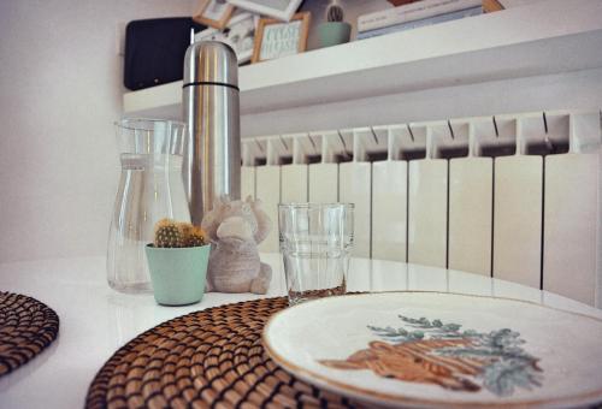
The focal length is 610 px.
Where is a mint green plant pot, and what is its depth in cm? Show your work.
Pixel: (178, 273)
Edge pixels: (159, 303), (194, 247)
Size in pixels = √((194 - 159)² + (303 - 247)²) = 66 px
Actual size ≈ 7.1 cm
Depth = focal length × actual size / size in pixels = 610 × 7.1 / 66 = 65.6 cm
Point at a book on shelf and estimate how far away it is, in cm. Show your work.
Pixel: (422, 23)
Edge pixels: (356, 36), (482, 10)
Size in pixels = √((482 - 356)² + (36 - 10)²) = 129 px
Actual size ≈ 21.1 cm
Depth = focal length × actual size / size in pixels = 610 × 21.1 / 129 = 99.8 cm
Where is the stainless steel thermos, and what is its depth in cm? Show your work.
Pixel: (211, 125)
Edge pixels: (199, 224), (211, 41)
Size in pixels = √((211 - 199)² + (224 - 41)²) = 183 px
Actual size ≈ 24.6 cm
Depth = focal length × actual size / size in pixels = 610 × 24.6 / 183 = 82.0 cm
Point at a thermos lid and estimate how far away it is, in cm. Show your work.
Pixel: (211, 65)
Edge pixels: (184, 60), (237, 69)
Size in pixels = √((237 - 184)² + (69 - 60)²) = 54 px
Actual size ≈ 7.2 cm
Depth = focal length × actual size / size in pixels = 610 × 7.2 / 54 = 81.3 cm
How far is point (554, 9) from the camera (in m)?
0.892
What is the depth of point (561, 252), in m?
1.021
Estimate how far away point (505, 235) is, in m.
1.073
